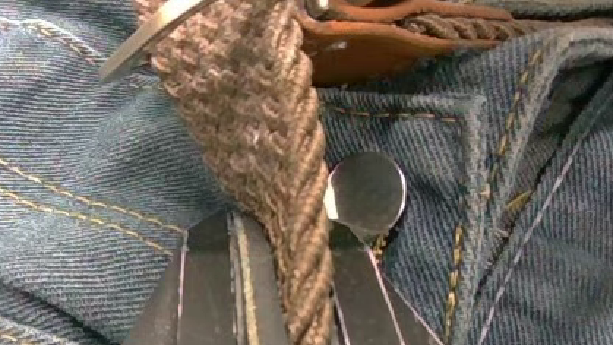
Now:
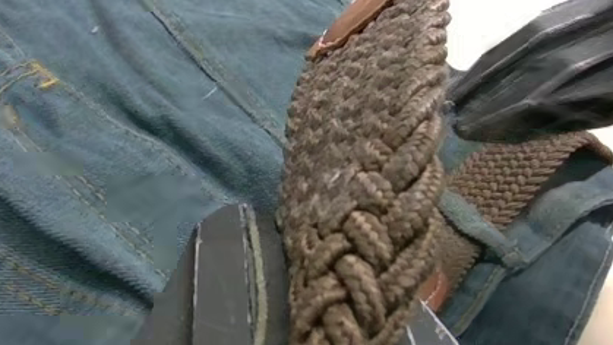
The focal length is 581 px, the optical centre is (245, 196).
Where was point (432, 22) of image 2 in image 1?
moved
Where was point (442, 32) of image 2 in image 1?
moved
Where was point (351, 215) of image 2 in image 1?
moved
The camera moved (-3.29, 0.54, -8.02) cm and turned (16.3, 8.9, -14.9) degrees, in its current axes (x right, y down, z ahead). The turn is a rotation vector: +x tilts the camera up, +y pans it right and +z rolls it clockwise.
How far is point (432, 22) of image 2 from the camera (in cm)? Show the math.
Match in image 1: it moved, so can't triangulate
Depth ≈ 7.6 cm
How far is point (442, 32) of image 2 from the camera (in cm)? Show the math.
Match in image 1: it moved, so can't triangulate
Depth ≈ 7.4 cm
